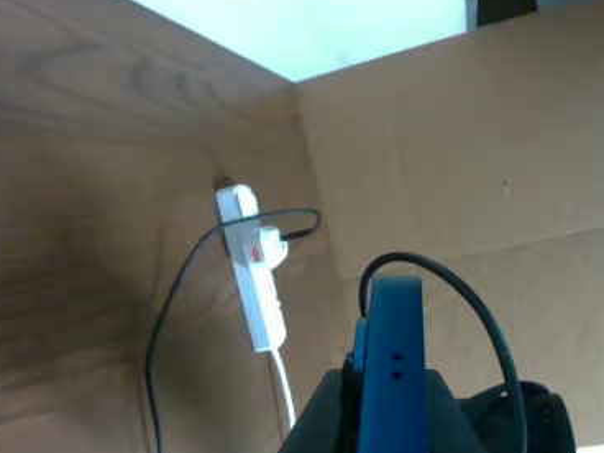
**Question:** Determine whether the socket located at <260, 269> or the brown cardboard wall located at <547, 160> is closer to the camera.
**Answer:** socket

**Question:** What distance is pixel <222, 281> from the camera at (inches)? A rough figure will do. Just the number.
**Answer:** 25

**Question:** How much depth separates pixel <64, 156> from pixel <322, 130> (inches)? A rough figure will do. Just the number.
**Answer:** 24

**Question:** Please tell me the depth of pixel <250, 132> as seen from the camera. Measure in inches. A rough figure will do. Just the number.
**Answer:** 32

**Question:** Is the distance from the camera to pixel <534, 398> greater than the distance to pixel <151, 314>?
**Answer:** No.

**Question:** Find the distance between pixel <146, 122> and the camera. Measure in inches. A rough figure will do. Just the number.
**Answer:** 22

